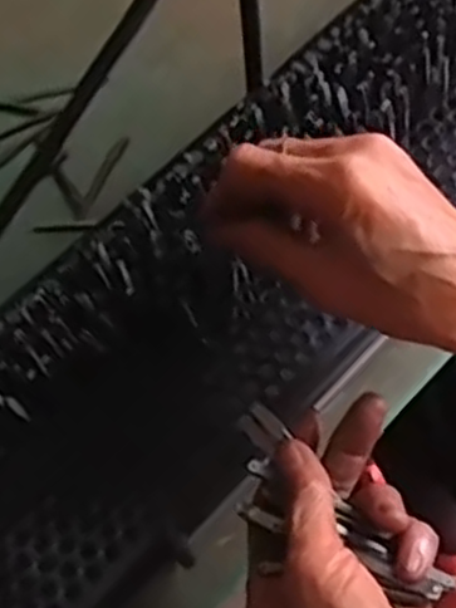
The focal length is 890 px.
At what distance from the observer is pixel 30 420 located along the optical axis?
1.355 feet

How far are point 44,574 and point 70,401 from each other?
0.08m

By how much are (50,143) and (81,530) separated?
17.8 centimetres

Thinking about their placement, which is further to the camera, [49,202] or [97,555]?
[49,202]

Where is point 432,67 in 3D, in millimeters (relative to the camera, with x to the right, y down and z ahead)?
(112, -129, 485)

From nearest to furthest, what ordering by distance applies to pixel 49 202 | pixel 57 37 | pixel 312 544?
1. pixel 312 544
2. pixel 49 202
3. pixel 57 37

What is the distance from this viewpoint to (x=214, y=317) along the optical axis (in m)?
0.43

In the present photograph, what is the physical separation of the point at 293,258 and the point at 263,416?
2.67 inches

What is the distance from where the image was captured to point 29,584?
1.278 feet

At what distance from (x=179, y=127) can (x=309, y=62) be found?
11.7cm

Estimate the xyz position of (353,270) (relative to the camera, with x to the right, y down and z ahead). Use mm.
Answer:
(49, -13, 345)

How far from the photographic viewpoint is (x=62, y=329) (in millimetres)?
424

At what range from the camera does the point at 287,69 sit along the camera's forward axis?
0.50 metres

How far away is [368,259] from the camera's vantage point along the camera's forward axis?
1.114ft

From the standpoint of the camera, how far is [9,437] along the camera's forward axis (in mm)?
410

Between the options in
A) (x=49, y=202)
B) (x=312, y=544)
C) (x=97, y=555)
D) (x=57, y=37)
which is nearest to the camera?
(x=312, y=544)

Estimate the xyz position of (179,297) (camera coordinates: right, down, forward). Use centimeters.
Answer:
(-2.3, -0.3, 42.6)

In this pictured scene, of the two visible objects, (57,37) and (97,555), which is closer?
(97,555)

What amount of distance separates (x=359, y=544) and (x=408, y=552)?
0.070 feet

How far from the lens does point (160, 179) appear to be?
46.4cm

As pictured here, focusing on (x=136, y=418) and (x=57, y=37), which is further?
(x=57, y=37)

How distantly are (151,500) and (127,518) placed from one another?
13 mm

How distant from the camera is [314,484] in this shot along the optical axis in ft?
1.14
